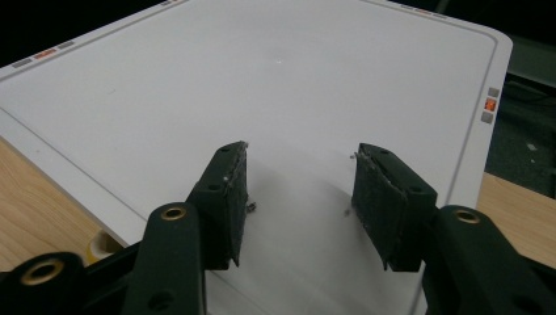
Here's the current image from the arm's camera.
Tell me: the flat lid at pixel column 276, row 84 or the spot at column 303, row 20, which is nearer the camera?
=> flat lid at pixel column 276, row 84
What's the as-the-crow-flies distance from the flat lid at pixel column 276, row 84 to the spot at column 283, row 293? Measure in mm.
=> 112
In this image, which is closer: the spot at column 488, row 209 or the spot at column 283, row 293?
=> spot at column 283, row 293
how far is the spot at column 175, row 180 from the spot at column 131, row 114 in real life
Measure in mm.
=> 51
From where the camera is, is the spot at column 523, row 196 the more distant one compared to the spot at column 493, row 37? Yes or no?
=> Yes.
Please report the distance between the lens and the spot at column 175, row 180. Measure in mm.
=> 118
